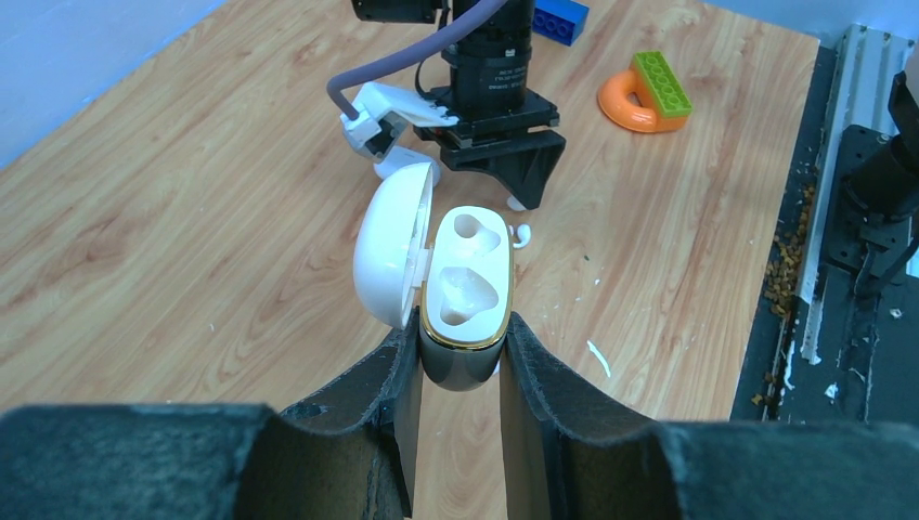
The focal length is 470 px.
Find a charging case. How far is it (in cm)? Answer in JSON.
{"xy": [457, 268], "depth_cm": 11.9}
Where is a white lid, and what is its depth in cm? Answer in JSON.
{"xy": [390, 255], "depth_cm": 10.6}
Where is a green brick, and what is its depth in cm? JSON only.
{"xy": [649, 62], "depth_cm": 52.8}
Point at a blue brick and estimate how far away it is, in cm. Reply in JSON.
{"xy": [556, 24], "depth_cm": 57.1}
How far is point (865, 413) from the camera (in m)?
0.373
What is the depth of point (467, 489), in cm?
34.1
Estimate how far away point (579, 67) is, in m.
0.564
